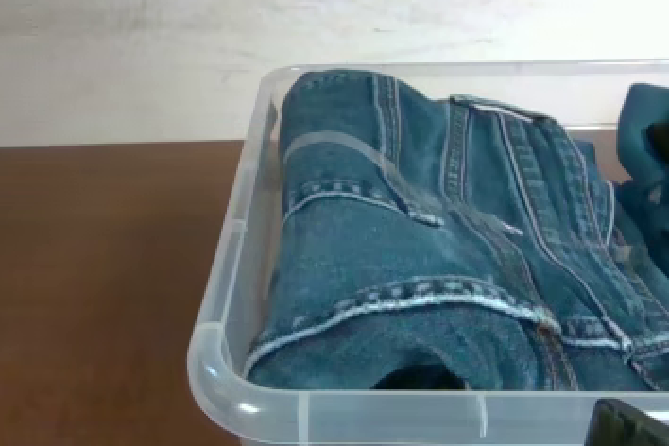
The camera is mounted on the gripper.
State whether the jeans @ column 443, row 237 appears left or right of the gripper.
right
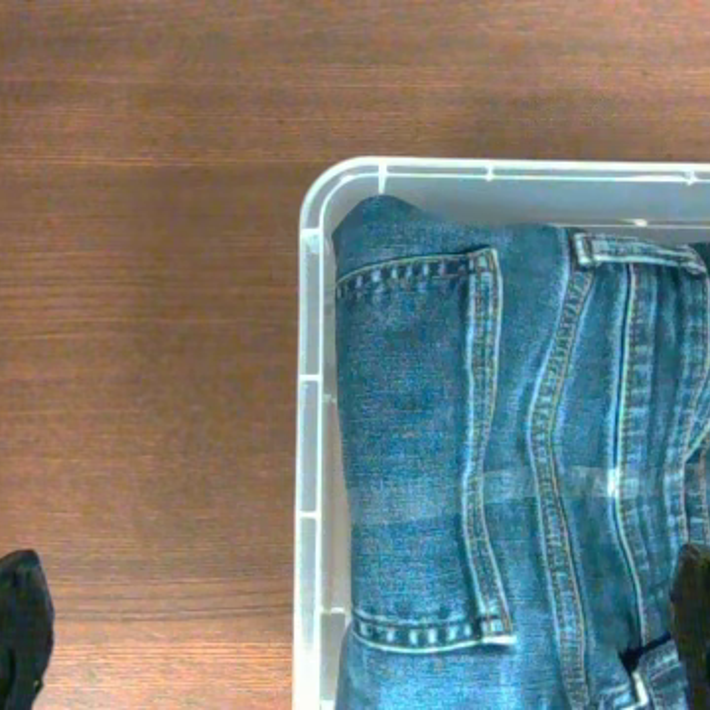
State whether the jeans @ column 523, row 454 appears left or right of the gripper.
right
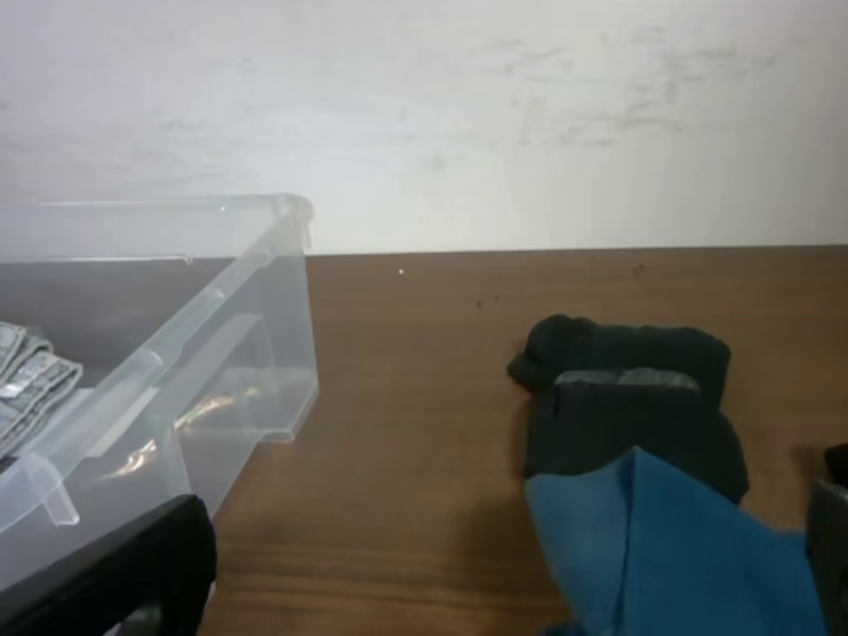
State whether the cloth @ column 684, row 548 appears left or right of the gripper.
right
